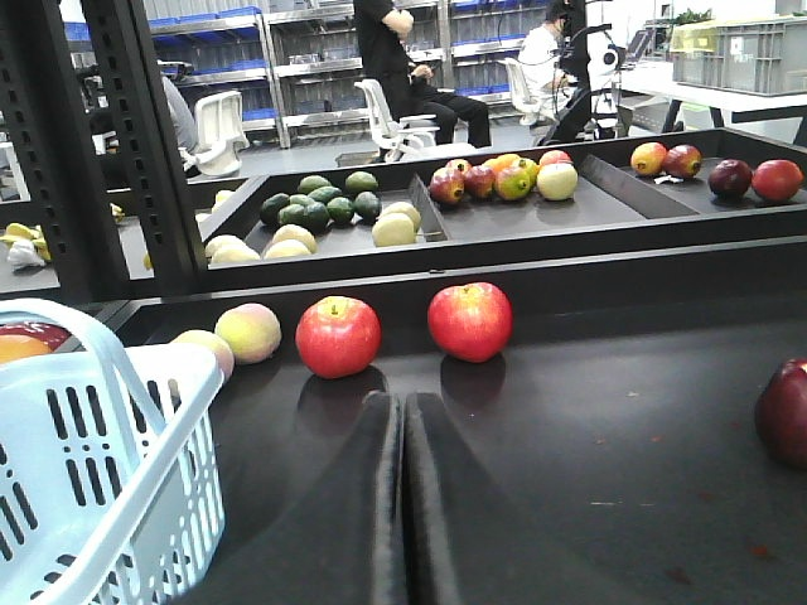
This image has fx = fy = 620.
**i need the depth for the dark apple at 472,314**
Somewhere near 688 millimetres.

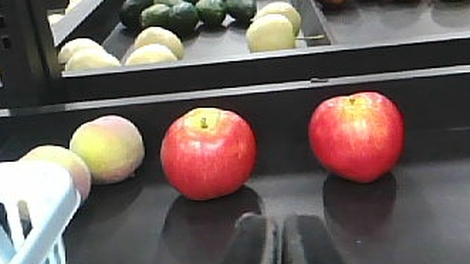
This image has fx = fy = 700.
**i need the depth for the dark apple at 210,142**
Somewhere near 685 millimetres.

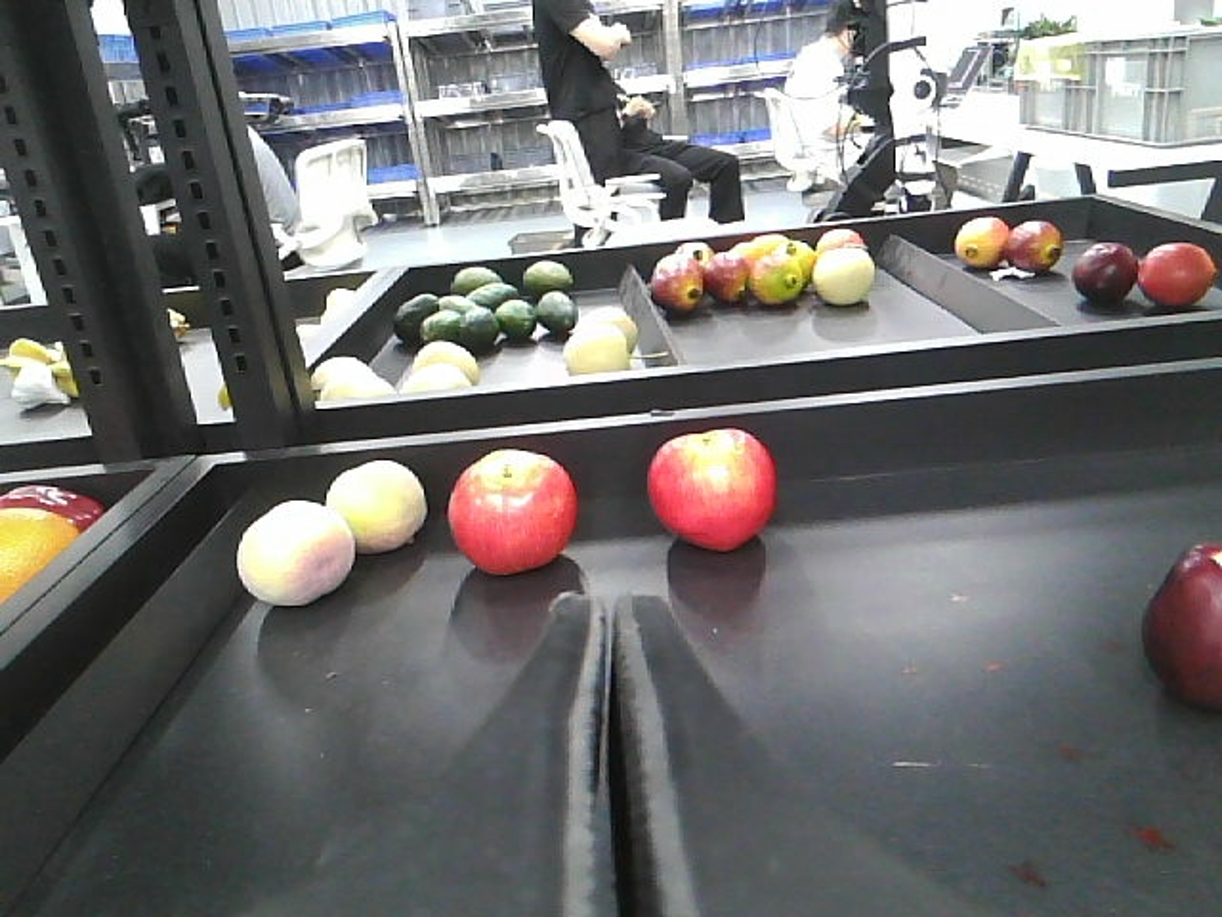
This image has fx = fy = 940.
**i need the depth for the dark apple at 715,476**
Somewhere near 689 millimetres.

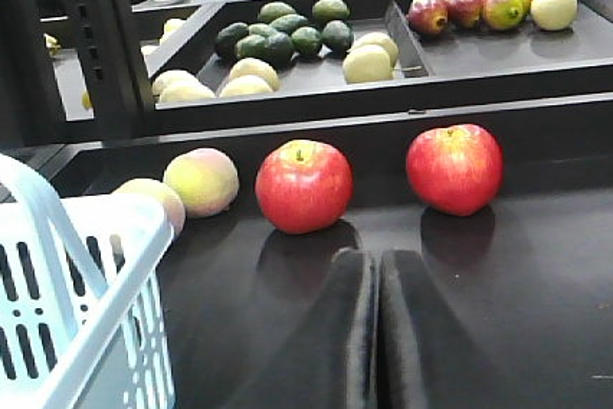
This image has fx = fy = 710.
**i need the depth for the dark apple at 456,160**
Somewhere near 688 millimetres.

